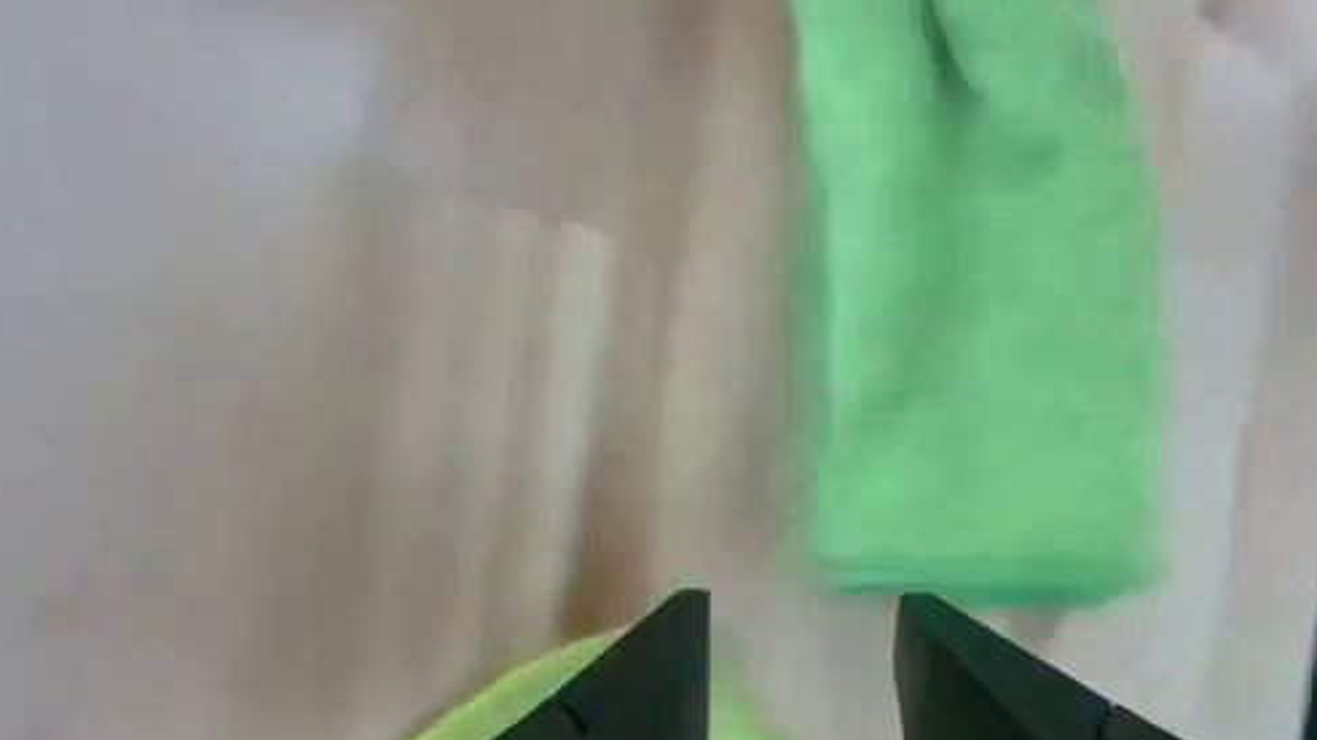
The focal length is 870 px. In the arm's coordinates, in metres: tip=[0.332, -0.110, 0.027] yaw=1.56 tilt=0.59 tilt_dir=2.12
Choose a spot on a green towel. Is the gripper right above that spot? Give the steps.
Green towel: pixel (985, 239)
Going straight down, the gripper lands at: (693, 594)
Offset right in the picture ~ 0.058 m
Offset up in the picture ~ 0.063 m
Picture right, in the arm's axes = (cos(yaw), sin(yaw)) = (cos(1.56), sin(1.56)) = (0.011, 1.000)
Picture up, in the arm's axes = (-sin(yaw), cos(yaw)) = (-1.000, 0.011)
Move = offset right * picture right + offset up * picture up = 0.058 * (0.011, 1.000) + 0.063 * (-1.000, 0.011) = (-0.062, 0.059) m
Goal = tip + move = (0.332, -0.110) + (-0.062, 0.059) = (0.270, -0.051) m
Distance to move = sqrt((-0.062)**2 + 0.059**2) = 0.086 m
Lined up (within 0.02 m)? 0.086 >= 0.02, so no
